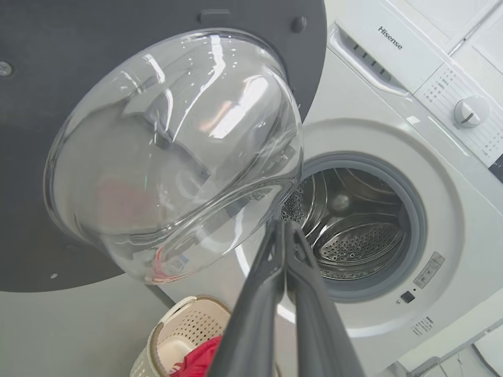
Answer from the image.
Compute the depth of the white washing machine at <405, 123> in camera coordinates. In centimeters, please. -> 44.5 centimeters
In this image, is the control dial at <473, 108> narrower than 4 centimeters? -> no
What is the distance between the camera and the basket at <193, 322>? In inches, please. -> 22.5 inches
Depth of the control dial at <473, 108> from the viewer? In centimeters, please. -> 40.5 centimeters
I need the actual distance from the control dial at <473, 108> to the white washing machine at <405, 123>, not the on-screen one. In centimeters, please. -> 10.2 centimeters
